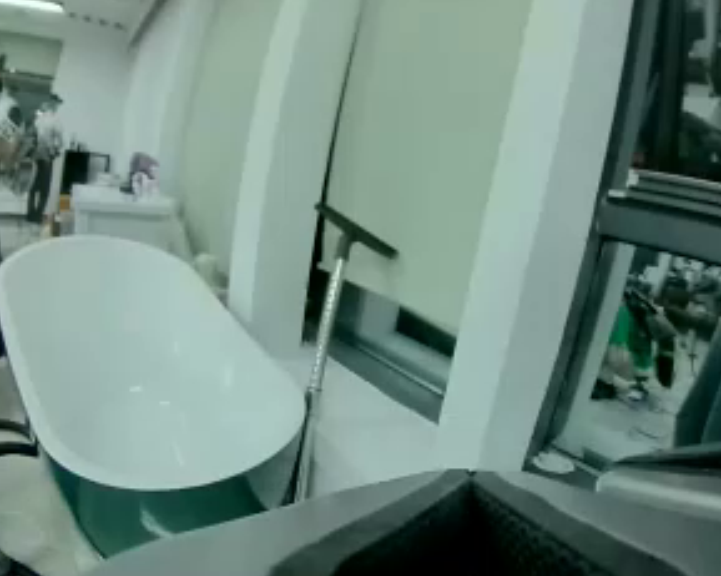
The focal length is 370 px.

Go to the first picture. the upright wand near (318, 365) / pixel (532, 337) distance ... 54.6 cm
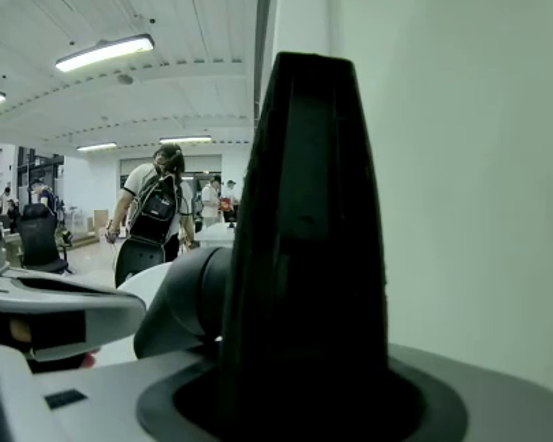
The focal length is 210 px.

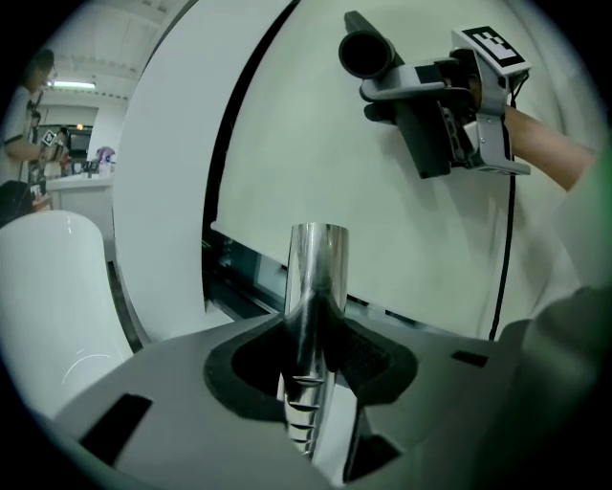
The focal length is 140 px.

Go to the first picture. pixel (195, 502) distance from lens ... 59.5 cm
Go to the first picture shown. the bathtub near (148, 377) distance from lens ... 136.2 cm
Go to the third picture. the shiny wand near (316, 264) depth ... 7.7 cm
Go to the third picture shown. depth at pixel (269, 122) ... 23.3 cm
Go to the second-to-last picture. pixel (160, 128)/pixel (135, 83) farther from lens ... pixel (160, 128)
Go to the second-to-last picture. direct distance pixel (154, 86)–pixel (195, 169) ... 217.7 cm
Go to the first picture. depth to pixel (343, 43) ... 115.2 cm
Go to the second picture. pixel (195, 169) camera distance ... 468.8 cm
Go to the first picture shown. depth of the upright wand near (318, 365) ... 93.8 cm
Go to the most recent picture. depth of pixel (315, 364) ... 7.1 cm
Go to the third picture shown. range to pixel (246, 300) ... 47.8 cm
